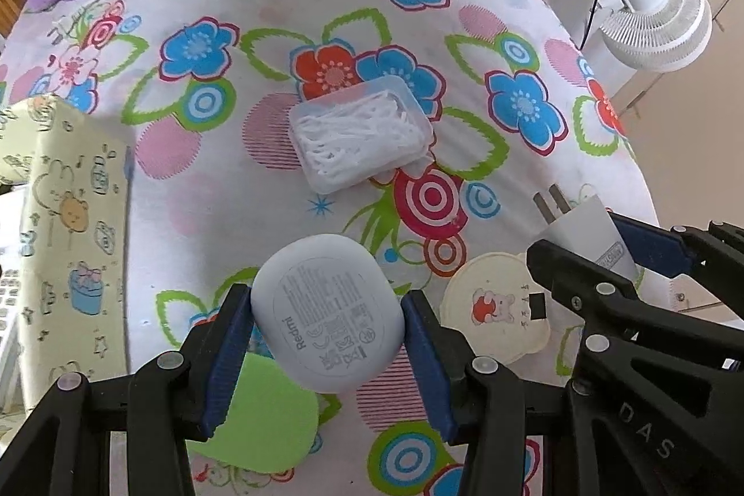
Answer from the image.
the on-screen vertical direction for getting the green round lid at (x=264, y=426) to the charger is up
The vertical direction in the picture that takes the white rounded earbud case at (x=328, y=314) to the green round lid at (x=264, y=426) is down.
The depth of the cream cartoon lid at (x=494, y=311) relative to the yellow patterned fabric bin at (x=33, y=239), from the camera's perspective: farther.
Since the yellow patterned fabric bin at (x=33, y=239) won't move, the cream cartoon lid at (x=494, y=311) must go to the left in the image to meet it.
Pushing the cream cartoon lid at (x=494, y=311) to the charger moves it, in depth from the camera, closer
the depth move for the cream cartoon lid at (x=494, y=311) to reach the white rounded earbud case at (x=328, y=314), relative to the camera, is closer
